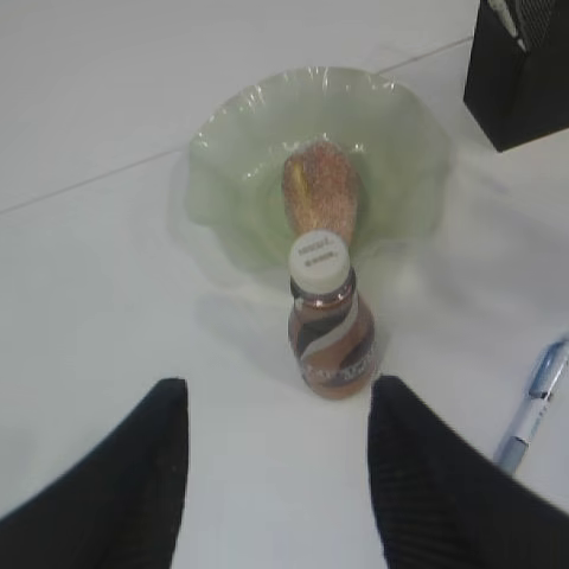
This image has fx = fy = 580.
Along the gripper's pointing direction, would the blue-grey pen near column 556, row 358 lie beyond a 400mm advance? Answer yes or no.
No.

Right or left: which way to slide the gripper toward the blue-grey pen near column 556, row 358?
Right.

